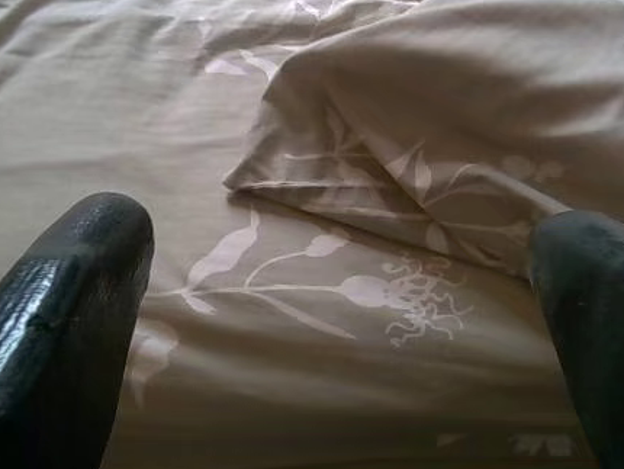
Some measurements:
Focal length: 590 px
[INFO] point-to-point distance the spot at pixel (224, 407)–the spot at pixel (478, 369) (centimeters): 15.5
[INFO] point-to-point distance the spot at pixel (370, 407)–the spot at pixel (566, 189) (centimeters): 17.3
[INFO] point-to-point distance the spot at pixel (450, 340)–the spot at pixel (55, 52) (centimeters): 38.2
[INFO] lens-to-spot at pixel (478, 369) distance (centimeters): 35.4
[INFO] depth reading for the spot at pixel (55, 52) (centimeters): 46.9
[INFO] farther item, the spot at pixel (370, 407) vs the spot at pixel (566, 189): spot at pixel (370, 407)
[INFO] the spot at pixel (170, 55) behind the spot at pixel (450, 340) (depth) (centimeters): 11.7
